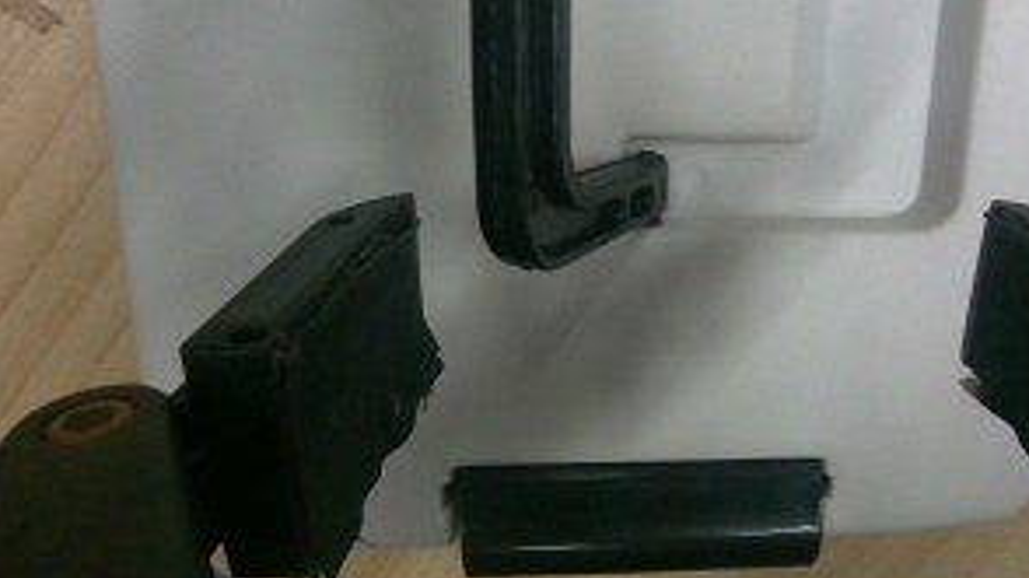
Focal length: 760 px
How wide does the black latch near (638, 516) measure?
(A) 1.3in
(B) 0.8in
B

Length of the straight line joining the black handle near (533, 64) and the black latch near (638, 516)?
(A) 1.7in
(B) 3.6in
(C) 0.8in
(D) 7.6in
B

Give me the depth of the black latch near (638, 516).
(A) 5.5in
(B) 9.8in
A

